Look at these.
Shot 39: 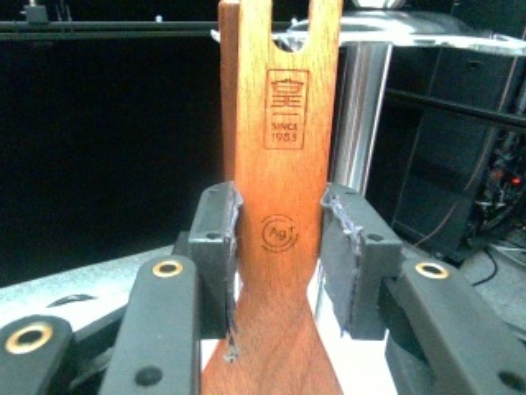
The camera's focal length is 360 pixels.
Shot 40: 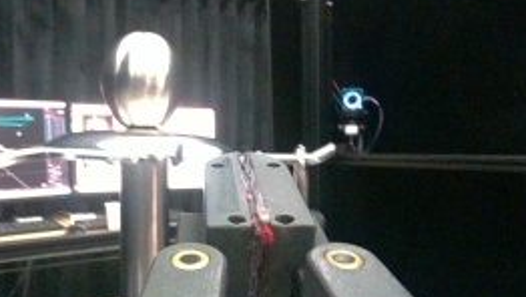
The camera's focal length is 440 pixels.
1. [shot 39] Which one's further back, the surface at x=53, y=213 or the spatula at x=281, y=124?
The surface at x=53, y=213
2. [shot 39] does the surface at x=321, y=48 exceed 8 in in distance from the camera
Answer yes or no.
No
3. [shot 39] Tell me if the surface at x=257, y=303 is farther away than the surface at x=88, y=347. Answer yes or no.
Yes
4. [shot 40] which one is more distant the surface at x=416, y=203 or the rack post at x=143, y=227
The surface at x=416, y=203
